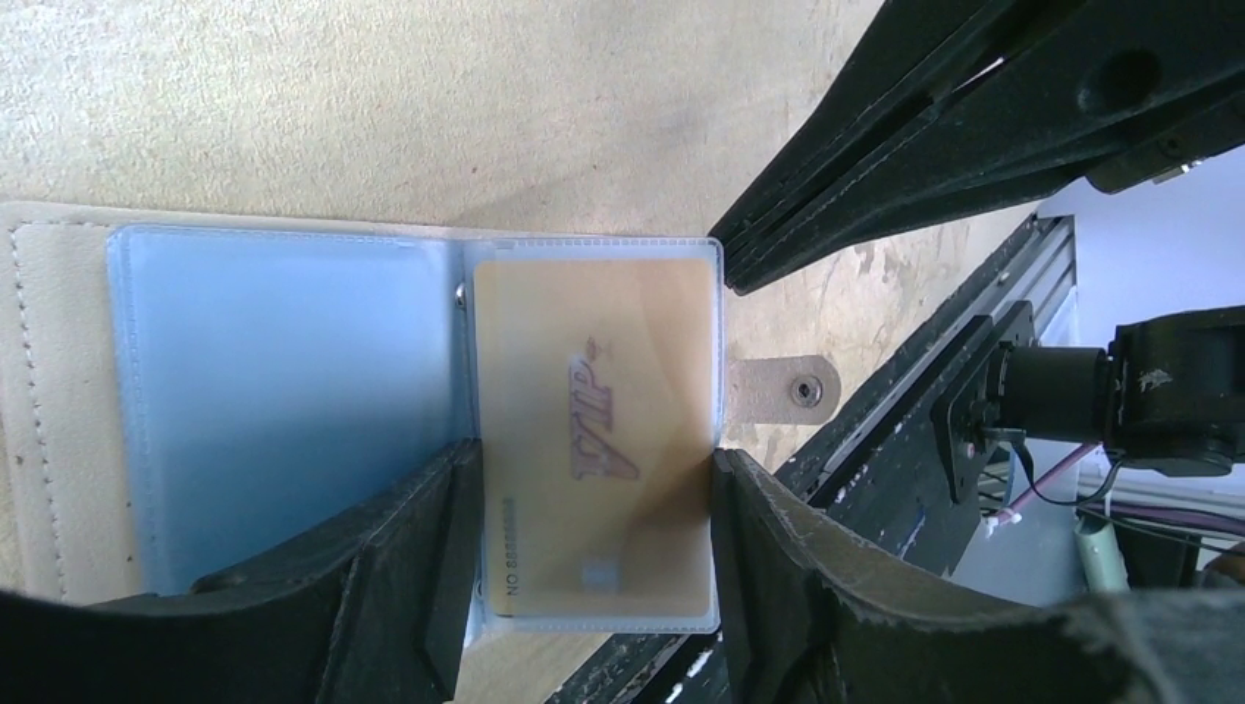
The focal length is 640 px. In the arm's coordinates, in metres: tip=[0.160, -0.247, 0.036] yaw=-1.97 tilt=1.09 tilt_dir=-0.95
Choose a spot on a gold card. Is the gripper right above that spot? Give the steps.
Gold card: pixel (593, 329)
Going straight down, the gripper lands at: (599, 459)
Gap right in the image ≈ -0.006 m
Gap up in the image ≈ 0.030 m
Image right, in the arm's axes = (cos(yaw), sin(yaw)) = (cos(-1.97), sin(-1.97)) = (-0.389, -0.921)
Image up, in the arm's axes = (-sin(yaw), cos(yaw)) = (0.921, -0.389)
Move = gap right × image right + gap up × image up = -0.006 × (-0.389, -0.921) + 0.030 × (0.921, -0.389) = (0.030, -0.006) m
New position = tip + move = (0.160, -0.247) + (0.030, -0.006) = (0.190, -0.253) m
Length of the move = √(0.030² + (-0.006)²) = 0.031 m
Lined up (within 0.02 m)? 0.031 ≥ 0.02, so no
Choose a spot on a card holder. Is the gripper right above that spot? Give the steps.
Card holder: pixel (326, 351)
Going straight down, the gripper lands at: (599, 459)
Gap right in the image ≈ -0.054 m
Gap up in the image ≈ 0.025 m
Image right, in the arm's axes = (cos(yaw), sin(yaw)) = (cos(-1.97), sin(-1.97)) = (-0.389, -0.921)
Image up, in the arm's axes = (-sin(yaw), cos(yaw)) = (0.921, -0.389)
Move = gap right × image right + gap up × image up = -0.054 × (-0.389, -0.921) + 0.025 × (0.921, -0.389) = (0.044, 0.040) m
New position = tip + move = (0.160, -0.247) + (0.044, 0.040) = (0.204, -0.207) m
Length of the move = √(0.044² + 0.040²) = 0.059 m
Lined up (within 0.02 m)? 0.059 ≥ 0.02, so no
